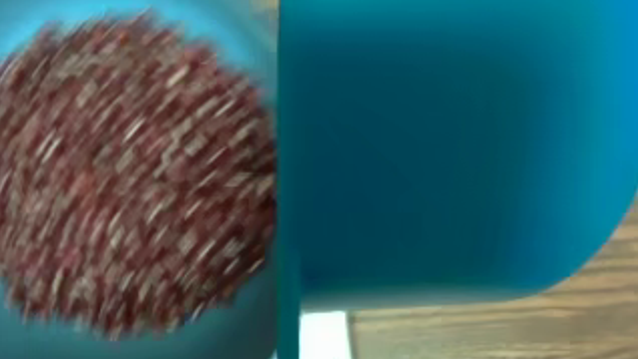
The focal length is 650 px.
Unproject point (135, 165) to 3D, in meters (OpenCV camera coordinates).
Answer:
(-0.065, -0.005, 0.229)

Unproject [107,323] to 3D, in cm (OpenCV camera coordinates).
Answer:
(-8.0, 5.5, 24.4)

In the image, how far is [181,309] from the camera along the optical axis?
0.244 metres

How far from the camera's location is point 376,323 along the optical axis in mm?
293

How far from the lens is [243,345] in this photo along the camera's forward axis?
0.702ft

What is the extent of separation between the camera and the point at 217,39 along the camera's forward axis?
234 millimetres

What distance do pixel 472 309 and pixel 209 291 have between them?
0.393ft

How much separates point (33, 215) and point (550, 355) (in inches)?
8.87

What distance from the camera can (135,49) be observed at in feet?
0.769

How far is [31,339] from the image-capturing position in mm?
238

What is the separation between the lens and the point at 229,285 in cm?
24.3

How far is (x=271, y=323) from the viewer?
0.211 metres

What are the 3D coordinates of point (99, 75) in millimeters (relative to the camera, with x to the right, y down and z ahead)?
(-79, -38, 233)

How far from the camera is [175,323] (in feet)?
0.802
